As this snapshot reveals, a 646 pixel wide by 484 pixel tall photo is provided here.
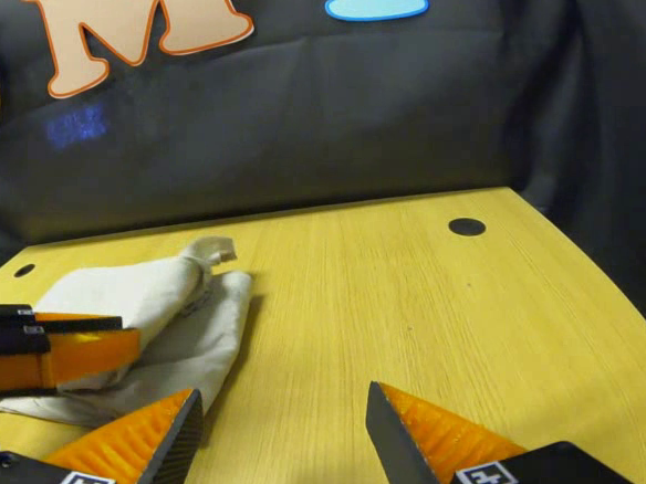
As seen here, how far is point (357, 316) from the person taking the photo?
0.367 meters

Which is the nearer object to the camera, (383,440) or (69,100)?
(383,440)

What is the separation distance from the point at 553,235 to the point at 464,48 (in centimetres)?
36.2

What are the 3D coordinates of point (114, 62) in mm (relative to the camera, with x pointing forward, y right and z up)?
(430, -324, 336)

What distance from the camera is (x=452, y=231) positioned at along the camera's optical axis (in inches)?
19.97

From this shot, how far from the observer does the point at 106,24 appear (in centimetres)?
38.2

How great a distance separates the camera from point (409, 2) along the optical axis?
1.391ft

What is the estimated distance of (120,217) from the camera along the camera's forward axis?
608 millimetres

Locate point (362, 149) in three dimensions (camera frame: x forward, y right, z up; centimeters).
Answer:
(55.7, 6.6, 16.9)

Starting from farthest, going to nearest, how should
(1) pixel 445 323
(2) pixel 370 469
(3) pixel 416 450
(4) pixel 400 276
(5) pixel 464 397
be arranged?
(4) pixel 400 276 > (1) pixel 445 323 > (5) pixel 464 397 > (2) pixel 370 469 > (3) pixel 416 450

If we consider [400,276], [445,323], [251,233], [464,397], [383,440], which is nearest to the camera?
[383,440]

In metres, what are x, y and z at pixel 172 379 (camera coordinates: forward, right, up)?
(0.269, -0.129, -0.138)

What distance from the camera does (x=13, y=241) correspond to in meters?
0.632

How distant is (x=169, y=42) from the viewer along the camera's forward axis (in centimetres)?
42.7

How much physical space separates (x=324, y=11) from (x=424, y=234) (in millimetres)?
412

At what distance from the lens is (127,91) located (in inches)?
18.34

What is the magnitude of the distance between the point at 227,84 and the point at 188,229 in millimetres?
314

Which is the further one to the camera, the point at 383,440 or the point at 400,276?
the point at 400,276

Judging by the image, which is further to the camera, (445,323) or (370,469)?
(445,323)

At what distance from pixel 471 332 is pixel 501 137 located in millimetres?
432

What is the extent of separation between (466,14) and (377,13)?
159 mm

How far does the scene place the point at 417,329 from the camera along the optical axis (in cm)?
33.4

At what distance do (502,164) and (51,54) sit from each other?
2.752ft
